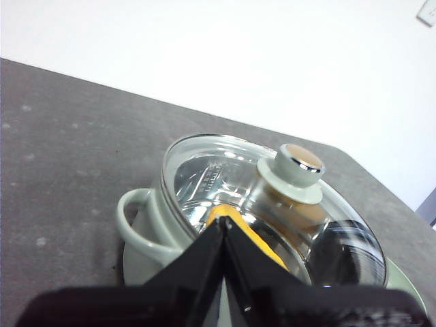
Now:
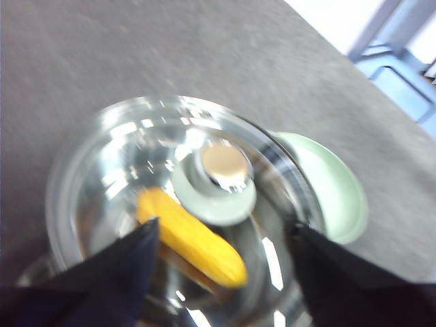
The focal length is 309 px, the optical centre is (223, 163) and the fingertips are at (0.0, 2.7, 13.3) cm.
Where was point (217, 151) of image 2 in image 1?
[298, 150]
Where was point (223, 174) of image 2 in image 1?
[302, 160]
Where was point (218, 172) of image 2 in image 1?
[299, 158]
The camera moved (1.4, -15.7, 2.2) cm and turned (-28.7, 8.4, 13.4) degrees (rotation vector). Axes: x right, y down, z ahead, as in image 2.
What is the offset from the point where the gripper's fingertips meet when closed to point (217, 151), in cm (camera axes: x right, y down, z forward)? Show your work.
In image 1: (298, 150)
Lens distortion: small
Without the rotation = (298, 150) rotated by (28.7, -8.4, -13.4) degrees = (234, -35)
Parallax in y = -35 − 151 = -186 px
Pixels from centre = -35 − 163 = -198 px
Depth = (focal length × move down − pixels from centre × move ahead) ÷ parallax = (309 × (-15.7) − (-198) × 2.2) ÷ (-186) = (-4851.3 − (-435.6)) ÷ (-186) = -4415.7 ÷ (-186) = 23.7 cm
Right of the camera = (x − centre x) × depth ÷ focal length = (217 − 223) × 23.7 ÷ 309 = -0.5 cm
Down from the camera = (y − centre y) × depth ÷ focal length = (151 − 163) × 23.7 ÷ 309 = -0.9 cm
From the fingertips = (right, down, depth) − fingertips = (-0.5, -0.9, 23.7) − (0.0, 2.7, 13.3) = (-0.5, -3.6, 10.4) cm
Between the fingers? no
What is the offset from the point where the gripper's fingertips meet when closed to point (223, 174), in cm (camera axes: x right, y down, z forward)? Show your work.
In image 1: (302, 160)
Lens distortion: small
Without the rotation = (302, 160) rotated by (28.7, -8.4, -13.4) degrees = (240, -23)
Parallax in y = -23 − 174 = -197 px
Pixels from centre = -23 − 163 = -186 px
Depth = (focal length × move down − pixels from centre × move ahead) ÷ parallax = (309 × (-15.7) − (-186) × 2.2) ÷ (-197) = (-4851.3 − (-409.2)) ÷ (-197) = -4442.1 ÷ (-197) = 22.5 cm
Right of the camera = (x − centre x) × depth ÷ focal length = (223 − 223) × 22.5 ÷ 309 = 0.0 cm
Down from the camera = (y − centre y) × depth ÷ focal length = (174 − 163) × 22.5 ÷ 309 = 0.8 cm
From the fingertips = (right, down, depth) − fingertips = (0.0, 0.8, 22.5) − (0.0, 2.7, 13.3) = (0.0, -1.9, 9.2) cm
Between the fingers? no
